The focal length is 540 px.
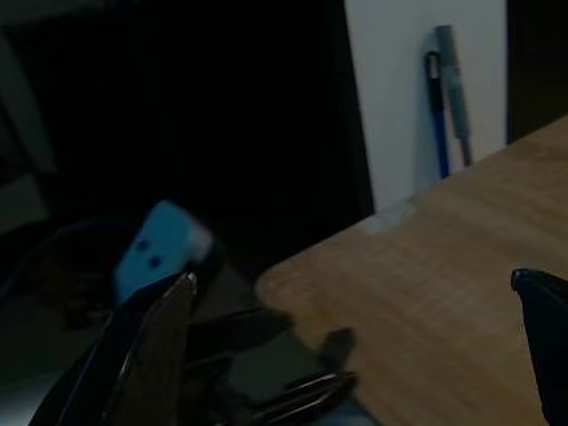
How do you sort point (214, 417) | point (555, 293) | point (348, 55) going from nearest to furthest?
point (555, 293) < point (214, 417) < point (348, 55)

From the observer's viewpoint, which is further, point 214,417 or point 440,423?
point 440,423

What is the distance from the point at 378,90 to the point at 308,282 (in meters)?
0.490

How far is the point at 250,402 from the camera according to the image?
0.810 feet

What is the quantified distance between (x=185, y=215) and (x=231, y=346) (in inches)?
2.52

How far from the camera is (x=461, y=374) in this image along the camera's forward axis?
321 millimetres

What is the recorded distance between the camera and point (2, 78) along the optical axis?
0.813m

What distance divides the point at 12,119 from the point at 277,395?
0.757m

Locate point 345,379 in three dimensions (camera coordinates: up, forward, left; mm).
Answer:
(-92, 298, -34)

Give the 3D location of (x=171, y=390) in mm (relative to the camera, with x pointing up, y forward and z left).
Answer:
(-31, 97, 20)

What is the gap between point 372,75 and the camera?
828 millimetres

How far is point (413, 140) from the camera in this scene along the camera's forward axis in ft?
2.948

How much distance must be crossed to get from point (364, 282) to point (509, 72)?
709mm

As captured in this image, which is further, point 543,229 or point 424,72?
point 424,72

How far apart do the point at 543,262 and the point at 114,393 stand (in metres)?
0.385

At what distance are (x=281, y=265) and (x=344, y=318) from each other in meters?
0.096

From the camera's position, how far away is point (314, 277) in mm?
440

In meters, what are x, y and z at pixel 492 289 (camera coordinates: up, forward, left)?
(-0.055, 0.380, -0.150)

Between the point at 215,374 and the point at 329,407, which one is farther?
the point at 329,407

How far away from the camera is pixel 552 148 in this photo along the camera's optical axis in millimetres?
540

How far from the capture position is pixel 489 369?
320 mm

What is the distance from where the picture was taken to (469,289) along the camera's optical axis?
1.264ft

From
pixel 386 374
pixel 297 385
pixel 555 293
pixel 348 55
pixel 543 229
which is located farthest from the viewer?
pixel 348 55
